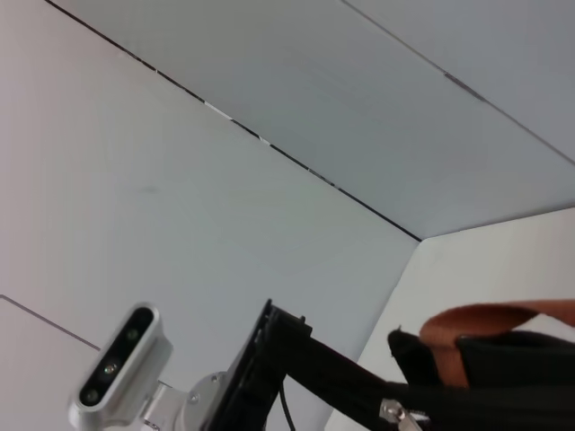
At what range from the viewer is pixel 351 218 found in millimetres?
909

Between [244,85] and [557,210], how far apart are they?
426mm

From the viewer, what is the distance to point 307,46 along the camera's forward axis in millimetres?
596

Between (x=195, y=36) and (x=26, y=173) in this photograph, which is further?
(x=26, y=173)

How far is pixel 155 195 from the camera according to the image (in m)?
0.844

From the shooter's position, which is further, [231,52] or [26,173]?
[26,173]

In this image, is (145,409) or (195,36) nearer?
(145,409)

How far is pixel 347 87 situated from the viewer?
0.627 meters

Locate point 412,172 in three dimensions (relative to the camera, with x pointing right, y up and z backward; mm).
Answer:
(159, 59, -727)

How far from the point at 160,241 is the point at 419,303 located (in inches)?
15.74

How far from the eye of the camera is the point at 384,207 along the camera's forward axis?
2.885 feet

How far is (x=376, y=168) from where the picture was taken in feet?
2.526

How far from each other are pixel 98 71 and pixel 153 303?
367 mm

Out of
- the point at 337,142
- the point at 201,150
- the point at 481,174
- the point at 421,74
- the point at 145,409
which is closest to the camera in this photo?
the point at 145,409

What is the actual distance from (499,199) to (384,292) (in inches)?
11.59

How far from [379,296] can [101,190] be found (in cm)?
47.3

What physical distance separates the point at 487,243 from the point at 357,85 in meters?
0.278

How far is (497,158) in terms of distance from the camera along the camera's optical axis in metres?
0.600

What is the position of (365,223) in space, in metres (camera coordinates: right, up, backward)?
(0.120, -0.011, -0.913)

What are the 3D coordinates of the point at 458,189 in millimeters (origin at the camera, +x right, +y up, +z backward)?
(212, 36, -703)

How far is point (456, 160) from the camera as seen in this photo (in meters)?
0.644

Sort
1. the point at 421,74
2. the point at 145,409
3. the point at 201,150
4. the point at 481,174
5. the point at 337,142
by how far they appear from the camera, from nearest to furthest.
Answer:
1. the point at 145,409
2. the point at 421,74
3. the point at 481,174
4. the point at 337,142
5. the point at 201,150

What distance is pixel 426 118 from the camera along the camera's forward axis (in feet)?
1.972
